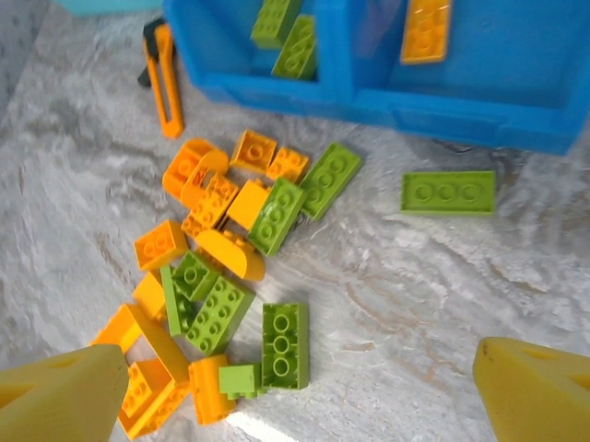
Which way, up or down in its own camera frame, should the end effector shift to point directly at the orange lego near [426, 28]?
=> up
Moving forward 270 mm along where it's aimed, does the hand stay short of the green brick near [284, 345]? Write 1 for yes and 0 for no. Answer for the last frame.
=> 0
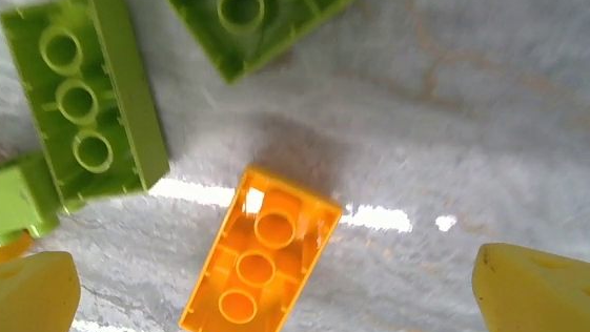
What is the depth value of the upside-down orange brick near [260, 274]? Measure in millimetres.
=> 135
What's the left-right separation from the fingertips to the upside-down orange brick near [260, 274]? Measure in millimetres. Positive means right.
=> -5
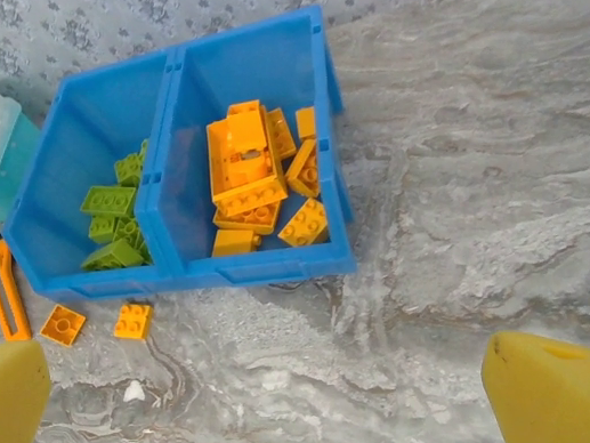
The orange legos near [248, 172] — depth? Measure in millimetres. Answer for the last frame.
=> 418
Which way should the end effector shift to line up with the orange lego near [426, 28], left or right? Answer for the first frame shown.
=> right
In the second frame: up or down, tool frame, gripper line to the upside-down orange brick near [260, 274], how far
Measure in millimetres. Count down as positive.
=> +34
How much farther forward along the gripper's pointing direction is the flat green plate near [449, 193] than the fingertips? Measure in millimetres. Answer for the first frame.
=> 179
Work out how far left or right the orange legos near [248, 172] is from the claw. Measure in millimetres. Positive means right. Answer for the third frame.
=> -11
